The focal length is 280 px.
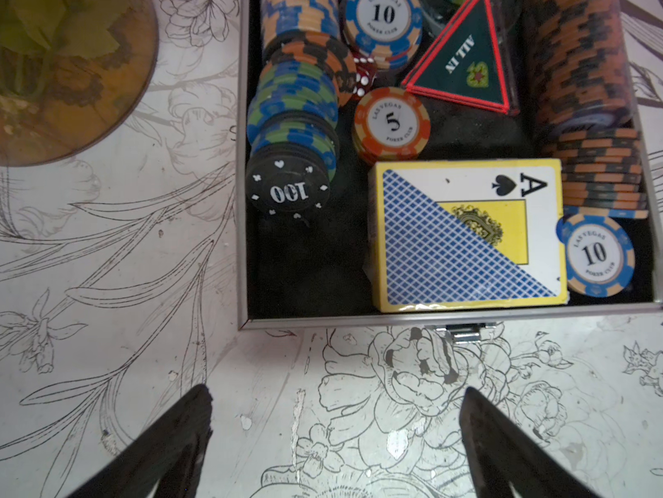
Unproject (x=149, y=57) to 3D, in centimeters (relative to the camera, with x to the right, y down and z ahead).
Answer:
(-10.8, -10.7, 16.6)

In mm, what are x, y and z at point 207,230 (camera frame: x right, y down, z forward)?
(-70, -10, 158)

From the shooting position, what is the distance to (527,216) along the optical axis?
0.425ft

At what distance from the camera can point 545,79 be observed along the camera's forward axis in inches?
5.56

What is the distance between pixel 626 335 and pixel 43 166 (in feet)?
1.14

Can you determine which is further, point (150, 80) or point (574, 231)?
point (150, 80)

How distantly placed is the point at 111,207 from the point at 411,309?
0.553ft

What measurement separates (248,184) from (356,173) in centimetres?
5.8

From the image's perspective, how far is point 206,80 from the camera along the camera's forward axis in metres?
0.17

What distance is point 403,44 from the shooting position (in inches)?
5.52

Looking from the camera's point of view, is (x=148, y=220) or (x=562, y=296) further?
(x=148, y=220)

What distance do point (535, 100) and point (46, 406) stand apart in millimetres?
294

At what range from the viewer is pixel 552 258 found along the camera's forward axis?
5.11 inches

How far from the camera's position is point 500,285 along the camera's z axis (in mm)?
128

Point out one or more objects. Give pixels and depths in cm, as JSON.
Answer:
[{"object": "latch", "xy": [466, 334], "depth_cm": 12.4}]

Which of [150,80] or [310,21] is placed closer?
[310,21]

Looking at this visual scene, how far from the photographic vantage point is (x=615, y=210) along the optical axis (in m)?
0.12

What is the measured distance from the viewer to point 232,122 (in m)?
0.17
